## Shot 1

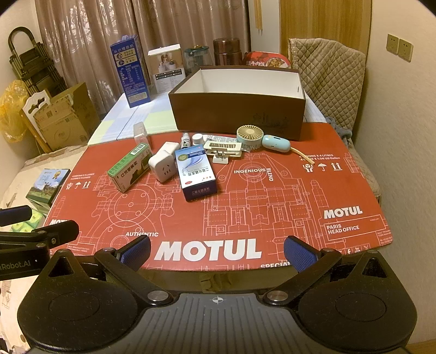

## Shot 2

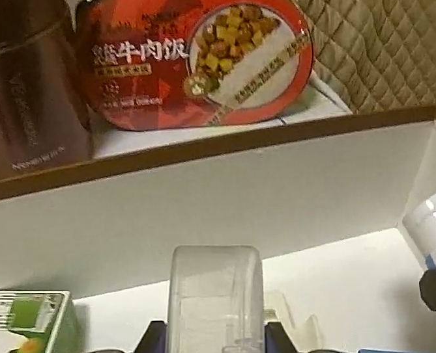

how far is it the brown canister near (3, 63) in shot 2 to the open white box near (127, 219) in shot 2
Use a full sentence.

In the real scene, the brown canister near (3, 63) in shot 2 and the open white box near (127, 219) in shot 2 are separated by 14.9 cm, point to point.

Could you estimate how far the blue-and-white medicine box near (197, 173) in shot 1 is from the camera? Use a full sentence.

The distance from the camera to the blue-and-white medicine box near (197, 173) in shot 1 is 38.5 cm.

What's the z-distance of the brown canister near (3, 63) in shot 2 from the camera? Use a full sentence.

In camera coordinates, the brown canister near (3, 63) in shot 2 has a depth of 31.0 cm.

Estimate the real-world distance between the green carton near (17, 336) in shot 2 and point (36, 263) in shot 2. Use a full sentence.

The actual distance between the green carton near (17, 336) in shot 2 and point (36, 263) in shot 2 is close to 4.9 cm.

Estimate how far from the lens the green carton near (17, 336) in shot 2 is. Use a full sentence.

Measured from the camera, the green carton near (17, 336) in shot 2 is 24.4 cm away.

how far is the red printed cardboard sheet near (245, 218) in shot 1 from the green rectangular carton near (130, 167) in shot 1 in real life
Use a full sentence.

The green rectangular carton near (130, 167) in shot 1 and the red printed cardboard sheet near (245, 218) in shot 1 are 26.9 cm apart.

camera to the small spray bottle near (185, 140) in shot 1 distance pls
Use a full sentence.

The distance between the lens and the small spray bottle near (185, 140) in shot 1 is 49.2 cm.

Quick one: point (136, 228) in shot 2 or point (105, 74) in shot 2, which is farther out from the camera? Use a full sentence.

Between point (105, 74) in shot 2 and point (136, 228) in shot 2, the one lying at greater depth is point (105, 74) in shot 2.

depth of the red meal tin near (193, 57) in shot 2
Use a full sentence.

The red meal tin near (193, 57) in shot 2 lies at roughly 41.0 cm from the camera.

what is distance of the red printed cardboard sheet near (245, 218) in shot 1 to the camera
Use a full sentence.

The camera sees the red printed cardboard sheet near (245, 218) in shot 1 at a depth of 35.6 cm.

